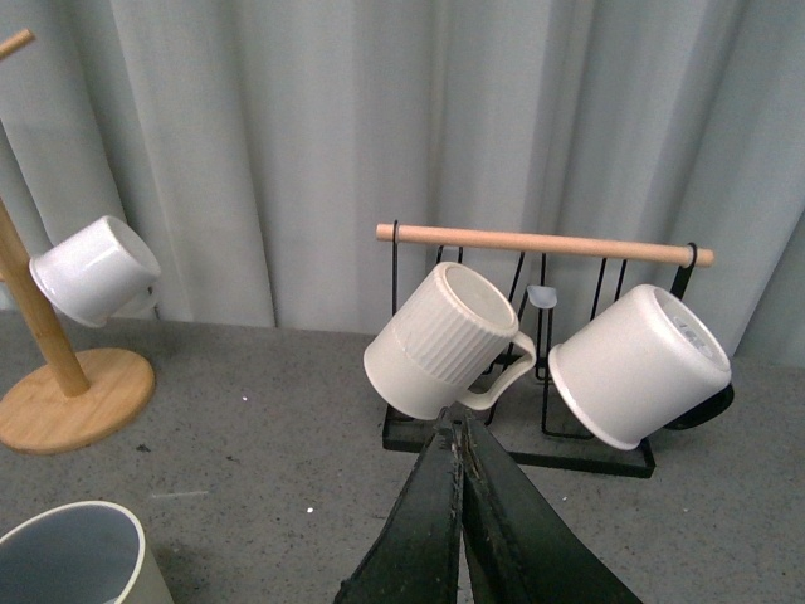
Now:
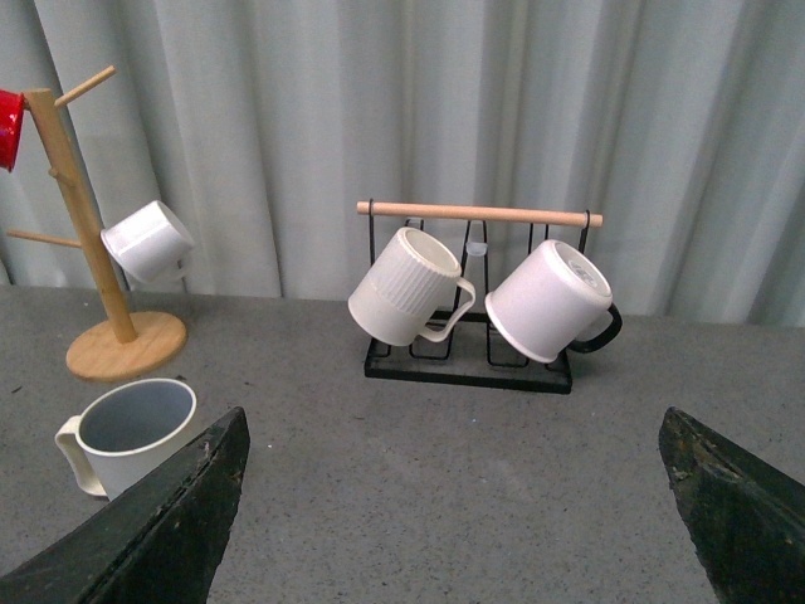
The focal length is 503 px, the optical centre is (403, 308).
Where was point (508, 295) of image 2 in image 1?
[585, 361]
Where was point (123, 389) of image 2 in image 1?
[35, 524]
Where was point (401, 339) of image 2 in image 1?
[435, 411]
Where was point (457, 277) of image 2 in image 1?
[514, 334]
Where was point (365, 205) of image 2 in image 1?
[388, 229]
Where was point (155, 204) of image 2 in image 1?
[104, 222]
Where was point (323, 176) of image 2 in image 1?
[329, 182]
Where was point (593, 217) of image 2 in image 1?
[701, 253]
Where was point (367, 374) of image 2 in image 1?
[387, 445]
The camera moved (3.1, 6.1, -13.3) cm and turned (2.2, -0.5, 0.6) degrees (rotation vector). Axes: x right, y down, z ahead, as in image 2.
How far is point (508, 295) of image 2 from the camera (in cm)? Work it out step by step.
Same point in image 1: (585, 361)
Lens distortion: small
Corrected for the turn = (585, 361) rotated by (-2.2, 0.5, -0.6) degrees = (592, 379)
Parallax in x = 592 - 508 = 84 px
Pixels from centre = 592 - 403 = 189 px
Depth = (focal length · move right - pixels from centre · move ahead) / parallax = (503 · 3.1 - 189 · (-13.3)) / 84 = (1559.3 - (-2513.7)) / 84 = 4073 / 84 = 48.5 cm
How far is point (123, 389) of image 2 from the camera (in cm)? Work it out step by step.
Same point in image 1: (35, 524)
Lens distortion: small
Corrected for the turn = (35, 524) rotated by (-2.2, 0.5, -0.6) degrees = (38, 550)
Parallax in y = 550 - 389 = 161 px
Pixels from centre = 550 - 308 = 242 px
Depth = (focal length · move down - pixels from centre · move ahead) / parallax = (503 · 6.1 - 242 · (-13.3)) / 161 = (3068.3 - (-3218.6)) / 161 = 6286.9 / 161 = 39.0 cm
